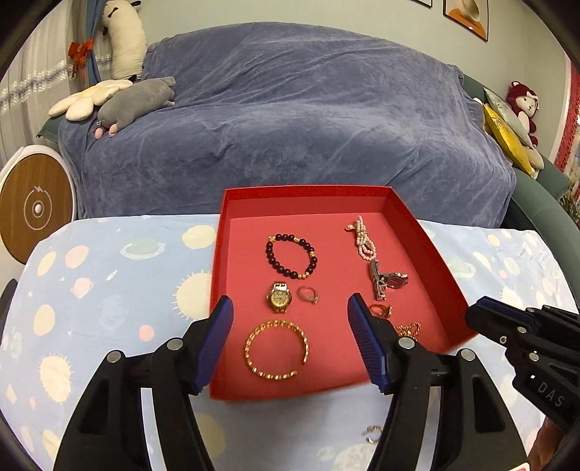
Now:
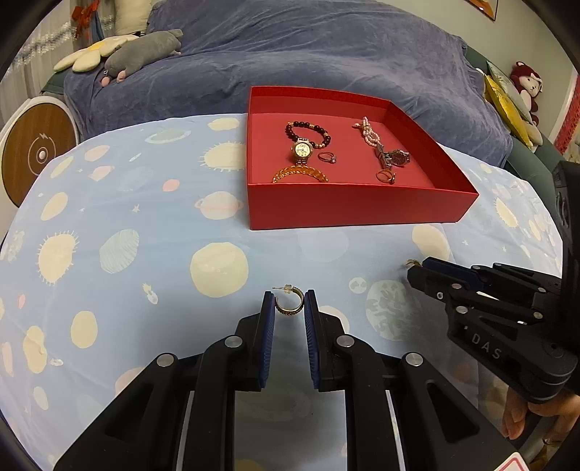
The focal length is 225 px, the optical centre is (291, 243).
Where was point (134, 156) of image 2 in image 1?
[110, 274]
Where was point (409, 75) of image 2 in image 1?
[409, 119]
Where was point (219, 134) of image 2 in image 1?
[193, 255]
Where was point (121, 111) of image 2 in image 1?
[114, 170]
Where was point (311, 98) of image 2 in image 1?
[297, 197]
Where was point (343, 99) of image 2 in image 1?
[335, 194]
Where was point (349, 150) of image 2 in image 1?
[338, 276]
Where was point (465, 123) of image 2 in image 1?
[469, 168]
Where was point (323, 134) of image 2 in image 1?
[310, 253]
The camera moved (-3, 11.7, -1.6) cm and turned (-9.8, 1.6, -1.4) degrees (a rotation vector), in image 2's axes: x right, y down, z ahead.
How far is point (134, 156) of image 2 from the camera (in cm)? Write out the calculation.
In image 1: (110, 274)
Lens distortion: too large to triangulate
Depth by eye ≈ 23.7 cm
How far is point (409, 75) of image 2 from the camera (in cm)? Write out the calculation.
In image 1: (409, 119)
Lens distortion: too large to triangulate
Depth by eye ≈ 74.0 cm
